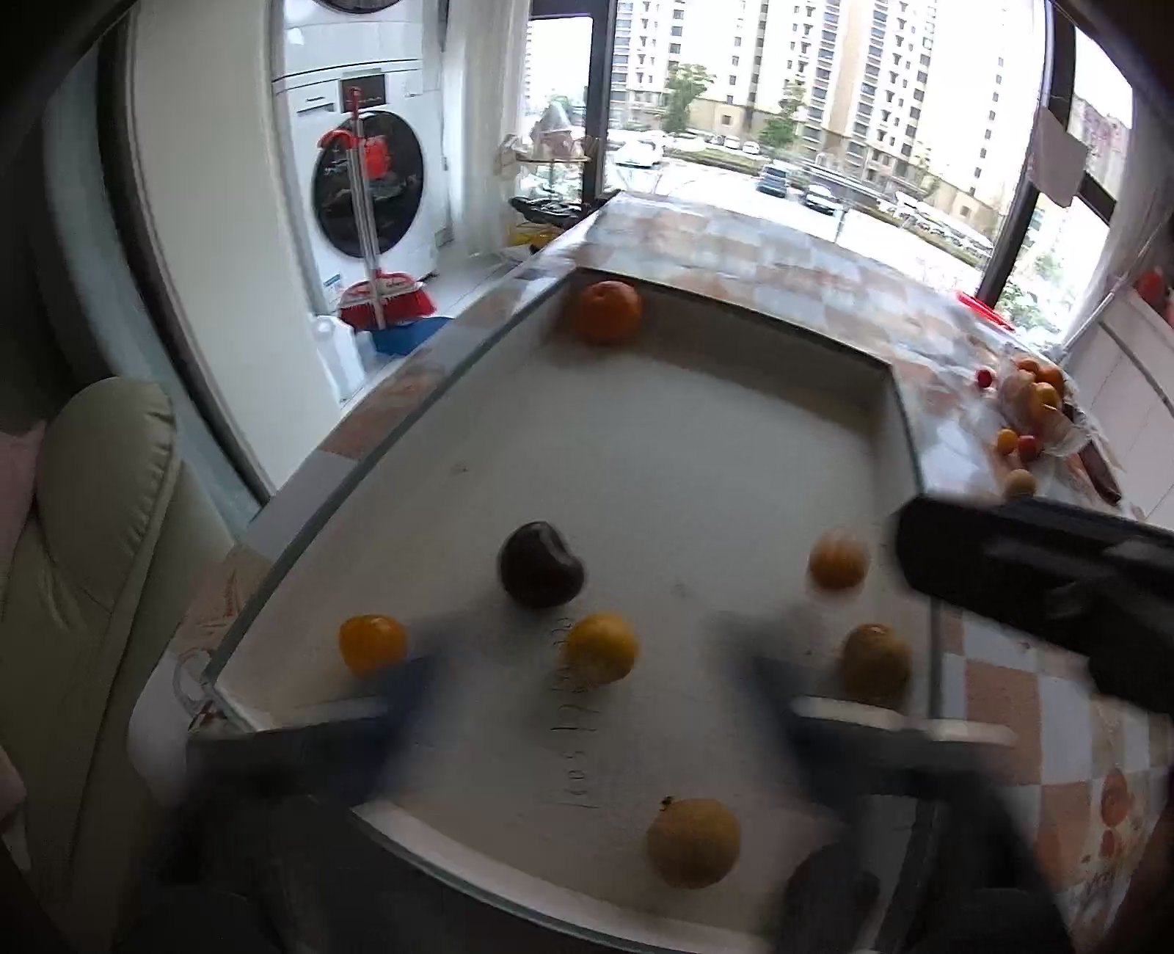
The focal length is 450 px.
The straight-line distance between the dark plum at pixel (540, 563) and the big orange at pixel (606, 312) is 0.165m.
The dark plum is approximately 0.025m in width.
Comparing the small orange fruit and the white tray, the more distant object is the white tray.
